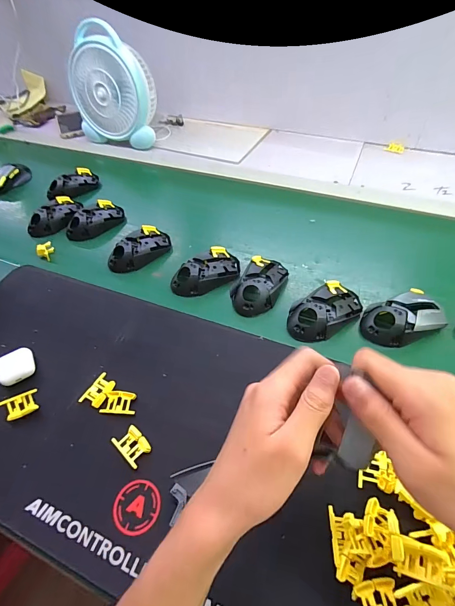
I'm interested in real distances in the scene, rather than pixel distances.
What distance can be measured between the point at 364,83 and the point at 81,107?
72.8 cm

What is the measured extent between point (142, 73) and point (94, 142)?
0.237 meters

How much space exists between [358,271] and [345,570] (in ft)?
1.306

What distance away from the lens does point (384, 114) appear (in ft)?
2.582

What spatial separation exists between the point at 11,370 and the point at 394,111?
0.953 m

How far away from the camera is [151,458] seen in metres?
0.355

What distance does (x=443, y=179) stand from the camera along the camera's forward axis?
0.691 m

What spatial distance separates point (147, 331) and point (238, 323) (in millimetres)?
130

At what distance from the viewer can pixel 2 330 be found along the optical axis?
0.491 meters

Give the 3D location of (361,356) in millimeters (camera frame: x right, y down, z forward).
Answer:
(93, 37, 221)

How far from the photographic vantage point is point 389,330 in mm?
424

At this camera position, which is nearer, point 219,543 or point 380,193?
point 219,543

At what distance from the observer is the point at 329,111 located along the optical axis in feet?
2.795

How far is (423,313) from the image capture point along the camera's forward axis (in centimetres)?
42.5

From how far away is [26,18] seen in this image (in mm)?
908

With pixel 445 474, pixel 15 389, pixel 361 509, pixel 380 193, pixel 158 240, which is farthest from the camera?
pixel 380 193

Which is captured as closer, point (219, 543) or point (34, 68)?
point (219, 543)

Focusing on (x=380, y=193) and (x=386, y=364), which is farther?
(x=380, y=193)

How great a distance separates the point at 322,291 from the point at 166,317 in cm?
23.0

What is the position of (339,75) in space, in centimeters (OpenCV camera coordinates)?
(28.3, -57.2, 80.2)

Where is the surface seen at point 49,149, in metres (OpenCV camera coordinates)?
(-0.546, -0.471, 0.979)

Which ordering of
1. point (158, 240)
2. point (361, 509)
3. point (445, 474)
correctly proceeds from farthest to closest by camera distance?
point (158, 240), point (361, 509), point (445, 474)

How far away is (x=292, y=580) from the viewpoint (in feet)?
1.148
